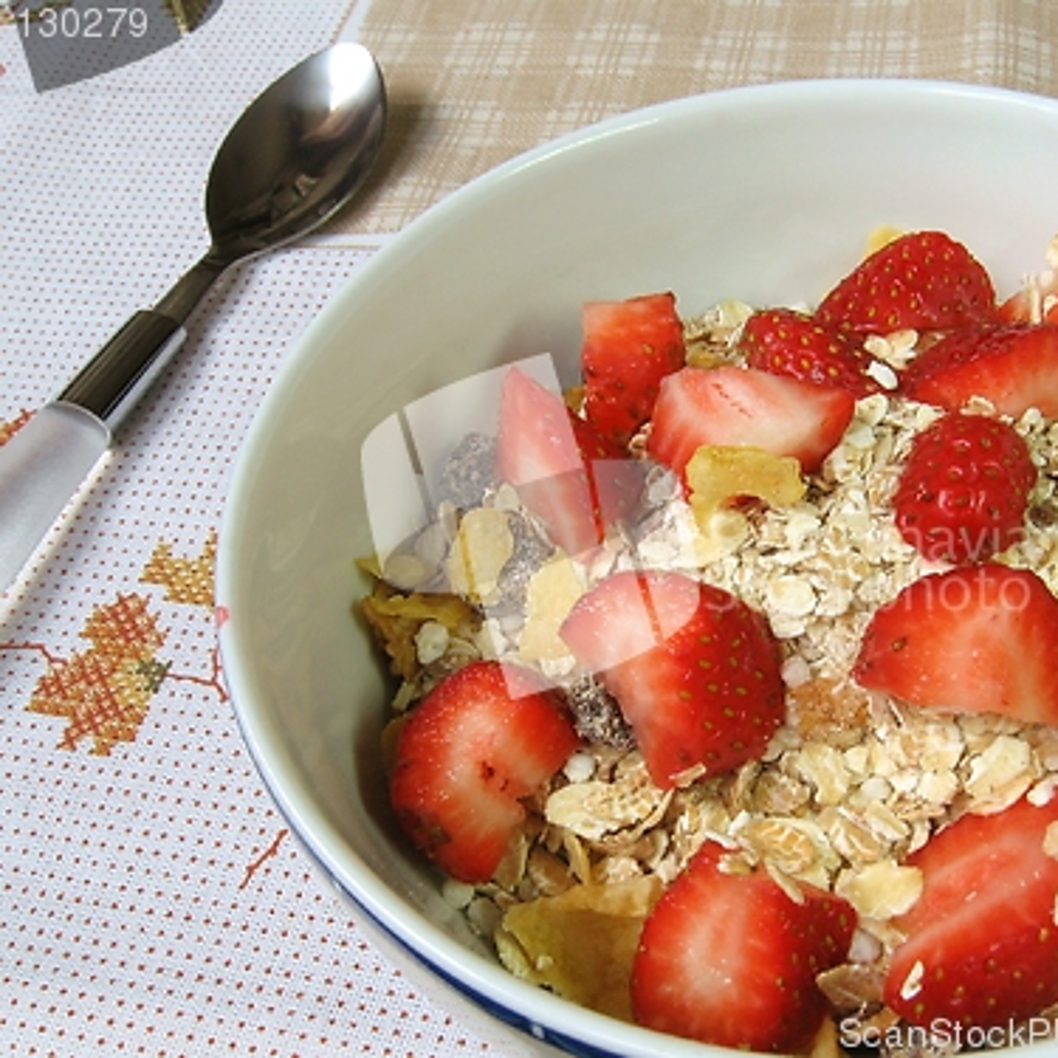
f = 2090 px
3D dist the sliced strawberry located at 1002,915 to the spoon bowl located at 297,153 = 18.8 cm
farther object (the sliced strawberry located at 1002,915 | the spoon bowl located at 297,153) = The spoon bowl
